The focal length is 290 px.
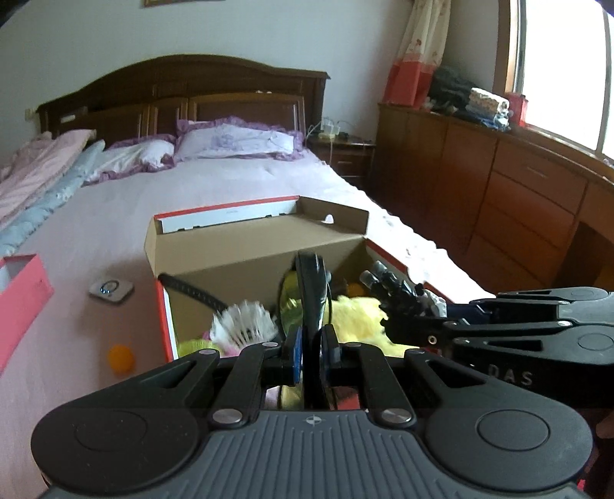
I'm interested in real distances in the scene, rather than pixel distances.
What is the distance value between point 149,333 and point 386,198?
1.94 meters

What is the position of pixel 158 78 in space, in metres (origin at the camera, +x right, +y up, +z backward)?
(-0.997, 1.186, -1.362)

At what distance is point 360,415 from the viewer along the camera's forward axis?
0.192 feet

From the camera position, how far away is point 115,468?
0.113 feet

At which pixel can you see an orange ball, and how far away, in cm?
(121, 359), 31.2 cm

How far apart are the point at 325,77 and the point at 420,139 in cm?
79.7

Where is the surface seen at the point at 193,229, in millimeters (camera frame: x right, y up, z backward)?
(-244, 68, -545)

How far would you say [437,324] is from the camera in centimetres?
15.7

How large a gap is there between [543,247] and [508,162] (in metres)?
0.42

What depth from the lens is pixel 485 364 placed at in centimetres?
10.3

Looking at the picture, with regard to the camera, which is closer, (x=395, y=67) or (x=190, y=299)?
(x=190, y=299)

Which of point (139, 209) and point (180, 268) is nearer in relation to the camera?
point (180, 268)

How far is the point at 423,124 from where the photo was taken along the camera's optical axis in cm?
156.9

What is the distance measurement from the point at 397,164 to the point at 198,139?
1.33 metres

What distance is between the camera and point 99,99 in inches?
49.75

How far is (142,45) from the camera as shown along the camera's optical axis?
121.3 centimetres

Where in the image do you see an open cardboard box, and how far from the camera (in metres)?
(246, 246), 0.435 metres

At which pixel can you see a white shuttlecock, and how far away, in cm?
[244,321], 28.8 cm

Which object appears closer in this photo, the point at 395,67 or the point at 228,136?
the point at 228,136

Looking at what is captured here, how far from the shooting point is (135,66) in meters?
1.25
